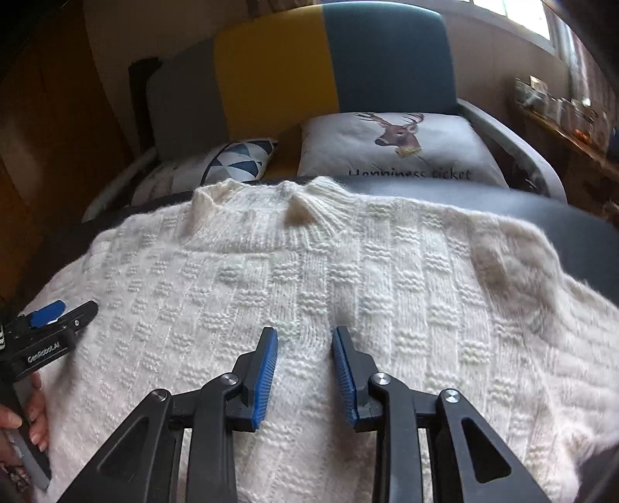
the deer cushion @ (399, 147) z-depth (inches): 17.5
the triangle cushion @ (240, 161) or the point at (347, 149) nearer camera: point at (347, 149)
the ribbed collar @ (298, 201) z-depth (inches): 6.8
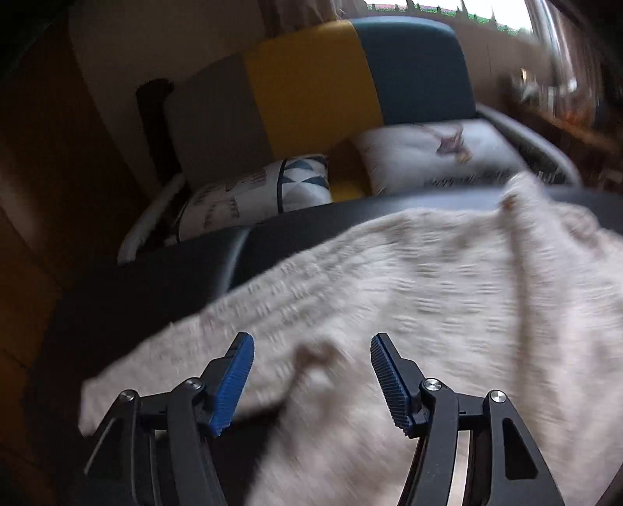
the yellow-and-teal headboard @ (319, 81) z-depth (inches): 22.5
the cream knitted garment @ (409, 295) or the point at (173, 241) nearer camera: cream knitted garment @ (409, 295)
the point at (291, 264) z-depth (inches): 9.1
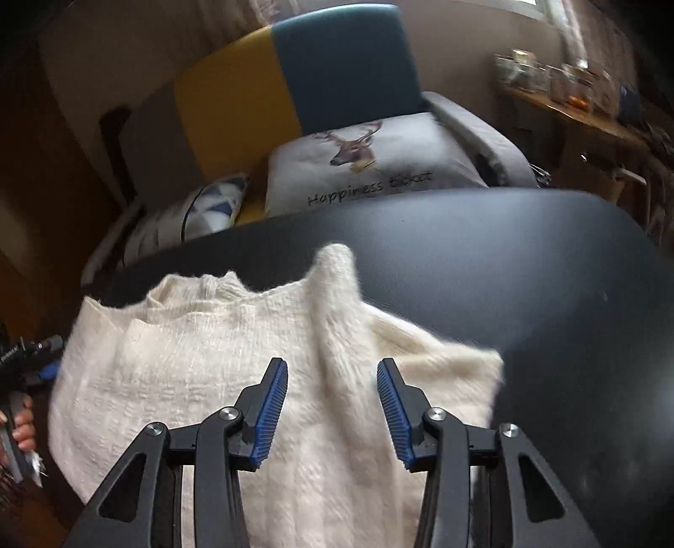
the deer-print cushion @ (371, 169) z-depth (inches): 19.5
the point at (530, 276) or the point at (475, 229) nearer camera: point at (530, 276)
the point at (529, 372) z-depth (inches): 5.1
